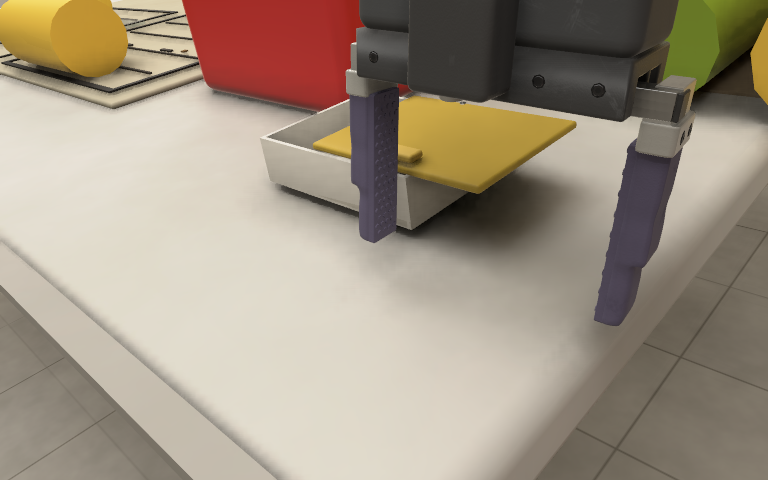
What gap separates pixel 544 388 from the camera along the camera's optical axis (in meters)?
0.25

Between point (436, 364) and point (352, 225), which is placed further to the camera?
point (352, 225)

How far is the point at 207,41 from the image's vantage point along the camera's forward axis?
656mm

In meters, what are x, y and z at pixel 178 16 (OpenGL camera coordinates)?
(-0.401, 0.436, -1.171)

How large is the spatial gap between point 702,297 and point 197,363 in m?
1.42

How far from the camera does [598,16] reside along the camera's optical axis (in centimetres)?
18.7

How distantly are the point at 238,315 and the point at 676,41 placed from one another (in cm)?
37.5

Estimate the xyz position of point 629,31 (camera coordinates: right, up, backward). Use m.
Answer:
(0.075, 0.064, -0.184)

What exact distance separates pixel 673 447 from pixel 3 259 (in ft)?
3.60

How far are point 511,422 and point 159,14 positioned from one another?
127.0 centimetres

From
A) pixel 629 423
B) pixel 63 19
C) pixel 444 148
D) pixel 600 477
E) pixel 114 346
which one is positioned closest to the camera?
pixel 114 346

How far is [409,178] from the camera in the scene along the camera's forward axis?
1.128ft

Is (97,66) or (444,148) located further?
(97,66)

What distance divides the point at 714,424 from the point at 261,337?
1100 millimetres

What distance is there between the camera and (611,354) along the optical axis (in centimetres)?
28.2

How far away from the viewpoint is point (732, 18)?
1.465 ft

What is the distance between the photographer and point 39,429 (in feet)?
4.35

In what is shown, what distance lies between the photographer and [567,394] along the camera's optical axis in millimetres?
257

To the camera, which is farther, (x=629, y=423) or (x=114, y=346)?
(x=629, y=423)

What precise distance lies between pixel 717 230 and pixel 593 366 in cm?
15.8

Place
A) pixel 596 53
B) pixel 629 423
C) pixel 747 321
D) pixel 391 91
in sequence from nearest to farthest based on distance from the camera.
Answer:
1. pixel 596 53
2. pixel 391 91
3. pixel 629 423
4. pixel 747 321

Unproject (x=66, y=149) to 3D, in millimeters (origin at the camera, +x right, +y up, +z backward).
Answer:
(-314, 89, -593)

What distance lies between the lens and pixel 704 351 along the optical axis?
1.28m
